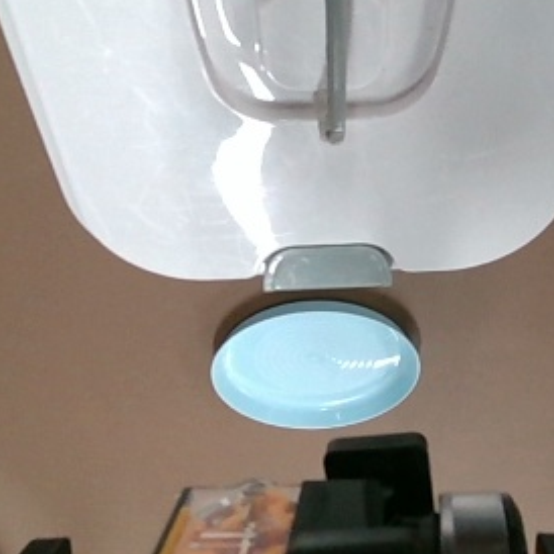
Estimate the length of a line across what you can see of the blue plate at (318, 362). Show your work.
True span ≈ 18.3 cm
Opposite edges: (213, 364), (419, 364)
Span in the image = 419 - 213 = 206 px
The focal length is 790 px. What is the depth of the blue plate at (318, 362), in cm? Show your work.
Distance from the camera = focal length * true span / span in the image = 790 * 18.3 / 206 = 70.2 cm
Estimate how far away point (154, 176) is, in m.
0.343
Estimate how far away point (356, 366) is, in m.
0.714
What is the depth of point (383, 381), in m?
0.731
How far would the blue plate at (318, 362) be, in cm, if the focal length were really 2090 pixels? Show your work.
Distance from the camera = focal length * true span / span in the image = 2090 * 18.3 / 206 = 185.7 cm
